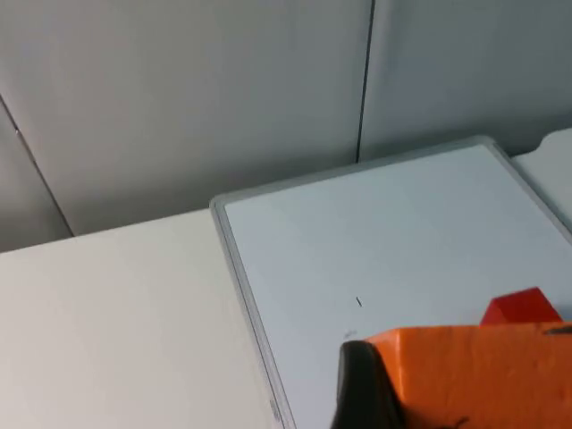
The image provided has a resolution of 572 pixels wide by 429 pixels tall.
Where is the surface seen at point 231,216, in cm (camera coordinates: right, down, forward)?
(-7.1, -1.0, 67.5)

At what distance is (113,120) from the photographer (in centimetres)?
61.4

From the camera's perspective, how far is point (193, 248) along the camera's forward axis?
651 millimetres

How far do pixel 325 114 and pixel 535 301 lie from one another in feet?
1.07

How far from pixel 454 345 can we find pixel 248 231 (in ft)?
1.83

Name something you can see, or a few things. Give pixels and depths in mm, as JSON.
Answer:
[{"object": "grey partition wall", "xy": [224, 99], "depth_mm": 630}, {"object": "red cube", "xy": [520, 307], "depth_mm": 515}, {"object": "orange cube", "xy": [474, 366], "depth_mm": 106}]

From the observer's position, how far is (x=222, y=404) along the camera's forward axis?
521 mm

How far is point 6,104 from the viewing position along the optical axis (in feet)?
1.86

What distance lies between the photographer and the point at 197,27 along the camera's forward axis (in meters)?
0.56

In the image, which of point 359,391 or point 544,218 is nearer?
point 359,391

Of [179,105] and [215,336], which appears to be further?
[179,105]

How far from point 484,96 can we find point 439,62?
0.339ft

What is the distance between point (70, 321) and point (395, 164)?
1.453 ft

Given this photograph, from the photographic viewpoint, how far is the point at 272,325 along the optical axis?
1.874ft

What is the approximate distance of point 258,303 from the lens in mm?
589

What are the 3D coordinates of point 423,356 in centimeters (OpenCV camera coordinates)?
(2.6, 2.6, 10.7)

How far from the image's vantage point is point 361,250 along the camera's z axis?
63.5cm

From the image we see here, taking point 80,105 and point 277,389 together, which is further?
point 80,105
